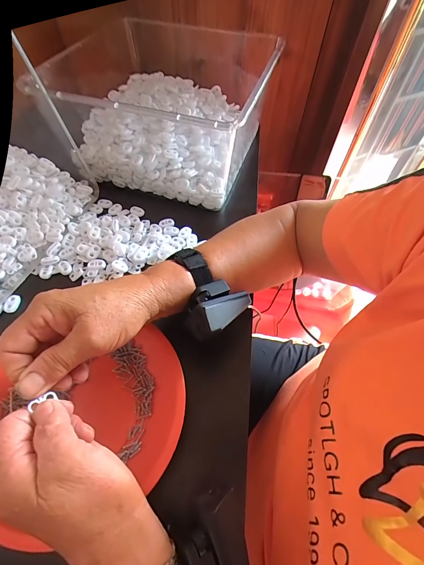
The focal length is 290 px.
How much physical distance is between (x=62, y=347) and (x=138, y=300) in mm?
64

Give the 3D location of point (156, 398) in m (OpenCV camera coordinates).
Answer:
(-0.055, 0.115, 0.285)

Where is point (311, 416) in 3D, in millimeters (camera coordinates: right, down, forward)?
(82, 110, 236)

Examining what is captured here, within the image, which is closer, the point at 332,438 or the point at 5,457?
the point at 5,457

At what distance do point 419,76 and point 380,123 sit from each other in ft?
0.337

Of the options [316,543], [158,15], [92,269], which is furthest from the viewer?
[158,15]

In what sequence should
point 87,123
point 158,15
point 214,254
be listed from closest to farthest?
point 214,254 < point 87,123 < point 158,15

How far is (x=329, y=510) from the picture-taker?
18.8cm

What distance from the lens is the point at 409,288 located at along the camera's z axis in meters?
0.202

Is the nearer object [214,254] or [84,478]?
[84,478]

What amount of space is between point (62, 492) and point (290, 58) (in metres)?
0.741

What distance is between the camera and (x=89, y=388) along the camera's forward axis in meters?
0.290

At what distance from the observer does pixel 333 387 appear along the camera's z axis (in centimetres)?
22.2

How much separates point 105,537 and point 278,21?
2.525 feet

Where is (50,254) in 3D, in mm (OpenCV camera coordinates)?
(-212, -37, 376)

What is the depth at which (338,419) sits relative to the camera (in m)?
0.207

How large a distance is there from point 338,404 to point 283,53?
0.635 metres

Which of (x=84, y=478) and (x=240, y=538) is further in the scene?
(x=240, y=538)

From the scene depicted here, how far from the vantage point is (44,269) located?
1.198 ft

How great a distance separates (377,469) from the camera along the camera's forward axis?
174 millimetres

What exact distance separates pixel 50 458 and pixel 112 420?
0.118 metres

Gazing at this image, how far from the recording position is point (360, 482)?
17.9cm

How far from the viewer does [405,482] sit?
0.511 feet
